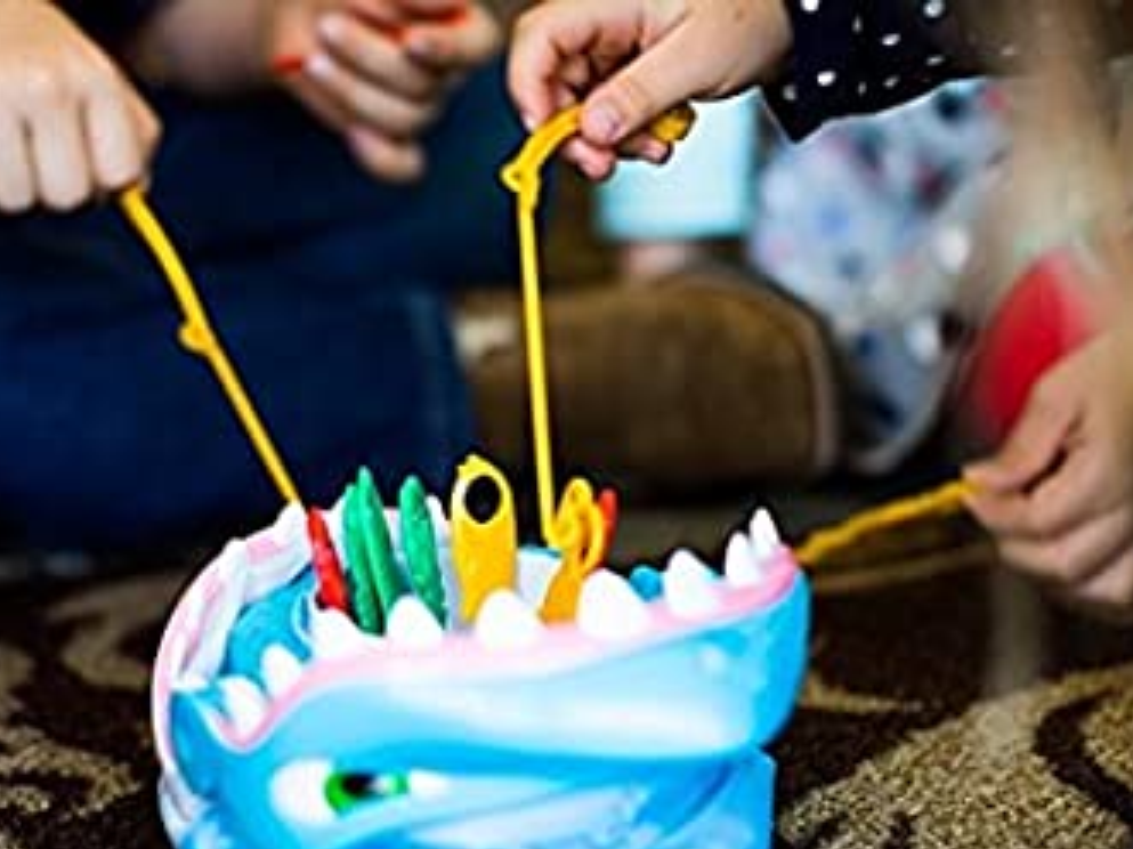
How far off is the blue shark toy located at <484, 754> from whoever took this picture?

About 38.6 inches from the camera.

